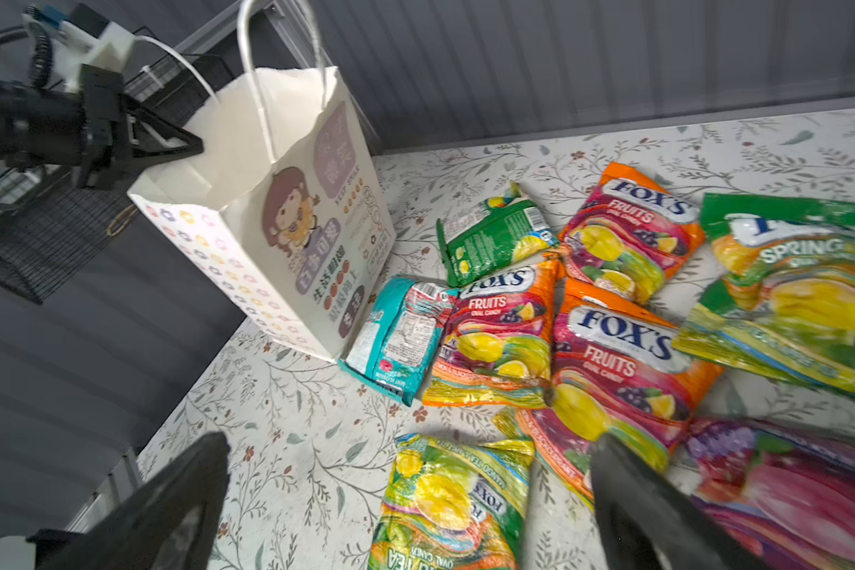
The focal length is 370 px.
### Suppose someone mistakenly exchanged the positions of the green packet at (498, 232) and the mango packet at (632, 234). Would the mango packet at (632, 234) end up on the right or left of the green packet at (498, 232) from this camera's view?
Left.

### Which way should the mango packet at (632, 234) be pushed to move it toward the middle of the photo, left or right?
Left.

